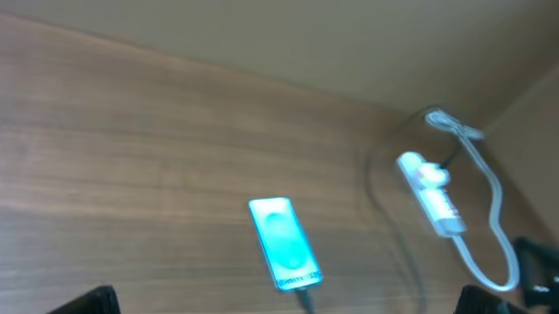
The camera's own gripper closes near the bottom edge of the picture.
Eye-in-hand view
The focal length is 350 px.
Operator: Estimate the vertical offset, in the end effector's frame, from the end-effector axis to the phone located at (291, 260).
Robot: 9.4in down
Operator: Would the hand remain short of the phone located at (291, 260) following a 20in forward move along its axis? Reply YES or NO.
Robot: NO
